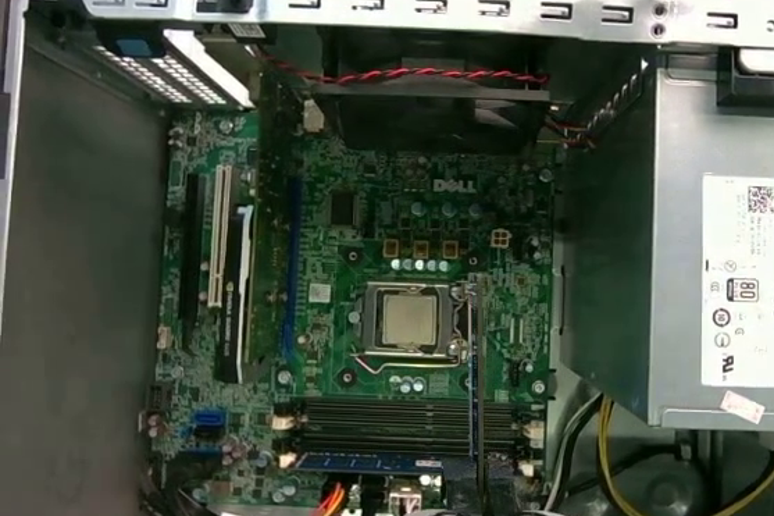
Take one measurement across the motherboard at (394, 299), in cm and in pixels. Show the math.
True size ≈ 24.2 cm
Edge pixels: (161, 286), (551, 309)
Size in the image = √((551 − 161)² + (309 − 286)²) = 391 px
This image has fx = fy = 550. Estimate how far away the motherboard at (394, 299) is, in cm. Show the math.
Depth = focal length × true size ÷ size in the image = 550 × 24.2 ÷ 391 = 34.0 cm
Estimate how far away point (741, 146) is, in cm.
20.6
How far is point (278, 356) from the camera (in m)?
0.339
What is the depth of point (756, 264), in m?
0.203
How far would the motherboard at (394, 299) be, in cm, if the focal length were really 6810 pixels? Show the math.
Depth = focal length × true size ÷ size in the image = 6810 × 24.2 ÷ 391 = 421.5 cm
